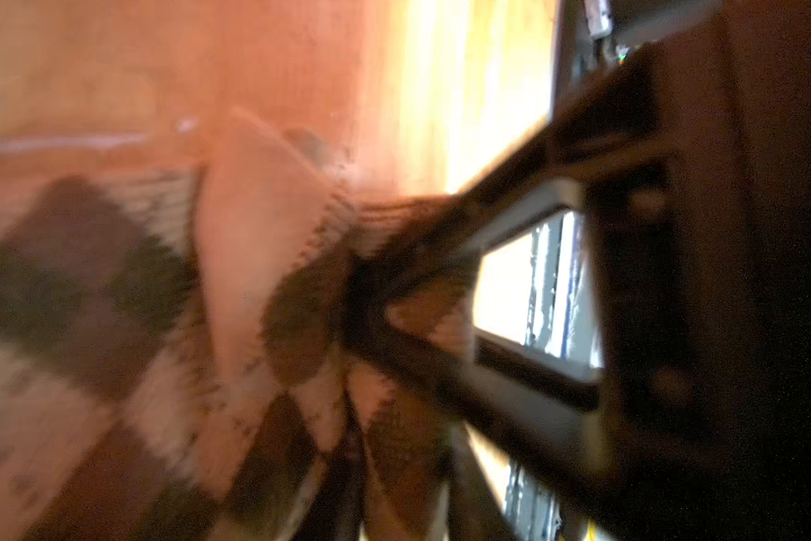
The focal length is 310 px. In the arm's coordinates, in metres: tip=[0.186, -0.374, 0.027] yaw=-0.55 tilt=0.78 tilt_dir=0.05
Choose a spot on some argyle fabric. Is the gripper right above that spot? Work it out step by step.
Argyle fabric: pixel (165, 403)
Going straight down, the gripper lands at: (369, 413)
Gap right in the picture ~ -0.054 m
Gap up in the picture ~ 0.022 m
Picture right, in the arm's axes = (cos(yaw), sin(yaw)) = (cos(-0.55), sin(-0.55)) = (0.853, -0.523)
Picture up, in the arm's axes = (-sin(yaw), cos(yaw)) = (0.523, 0.853)
Move = gap right * picture right + gap up * picture up = -0.054 * (0.853, -0.523) + 0.022 * (0.523, 0.853) = (-0.035, 0.047) m
Goal = tip + move = (0.186, -0.374) + (-0.035, 0.047) = (0.151, -0.327) m
Distance to move = sqrt((-0.035)**2 + 0.047**2) = 0.059 m
Lined up (within 0.02 m)? 0.059 >= 0.02, so no
